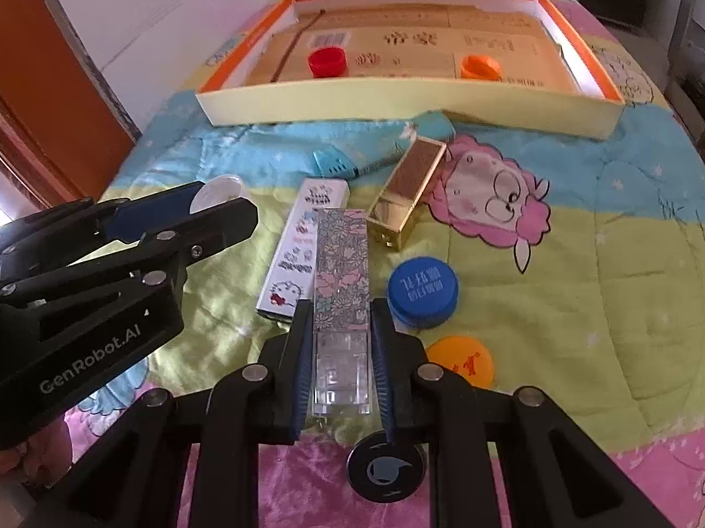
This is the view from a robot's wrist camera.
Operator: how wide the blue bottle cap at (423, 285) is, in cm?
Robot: 2.9 cm
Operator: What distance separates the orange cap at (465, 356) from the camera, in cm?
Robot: 11.3 cm
